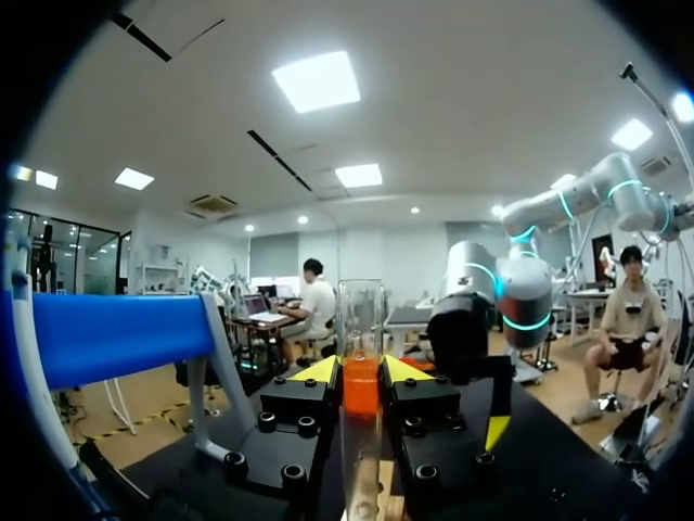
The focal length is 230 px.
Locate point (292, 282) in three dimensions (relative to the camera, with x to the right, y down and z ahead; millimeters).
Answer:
(-1698, 278, 5721)

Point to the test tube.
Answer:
(360,309)

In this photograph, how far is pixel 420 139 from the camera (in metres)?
2.265

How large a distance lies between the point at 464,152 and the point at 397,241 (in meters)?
3.042

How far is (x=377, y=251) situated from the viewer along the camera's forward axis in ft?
17.644

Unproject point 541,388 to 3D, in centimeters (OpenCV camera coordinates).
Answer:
(172.5, 109.6, 145.0)

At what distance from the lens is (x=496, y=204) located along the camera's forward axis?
152.21 inches

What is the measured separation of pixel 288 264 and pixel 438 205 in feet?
12.785

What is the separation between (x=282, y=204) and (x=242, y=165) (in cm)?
155.4

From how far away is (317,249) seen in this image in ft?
18.700

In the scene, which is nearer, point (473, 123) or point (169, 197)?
point (473, 123)

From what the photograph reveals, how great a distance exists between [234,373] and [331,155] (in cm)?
285.0

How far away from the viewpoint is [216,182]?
2.804 meters

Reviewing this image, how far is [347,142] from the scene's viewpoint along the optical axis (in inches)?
91.99

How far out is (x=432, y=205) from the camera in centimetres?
418.4

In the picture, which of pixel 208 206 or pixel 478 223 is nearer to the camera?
pixel 208 206

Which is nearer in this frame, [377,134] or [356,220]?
[377,134]

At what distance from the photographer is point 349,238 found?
5512 mm
